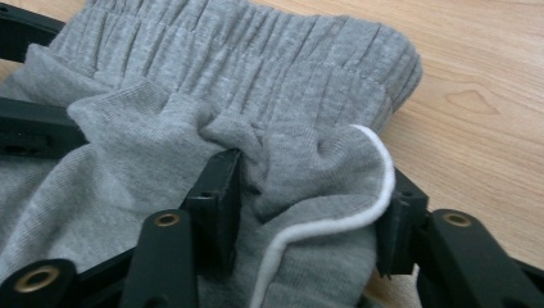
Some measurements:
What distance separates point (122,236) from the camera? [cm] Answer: 8.9 cm
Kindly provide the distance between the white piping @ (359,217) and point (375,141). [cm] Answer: 2.4 cm
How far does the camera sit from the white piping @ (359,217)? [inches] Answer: 2.9 in
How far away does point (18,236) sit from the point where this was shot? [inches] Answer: 3.4 in
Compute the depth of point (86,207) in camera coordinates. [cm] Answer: 9.1 cm
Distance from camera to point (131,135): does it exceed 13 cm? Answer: no
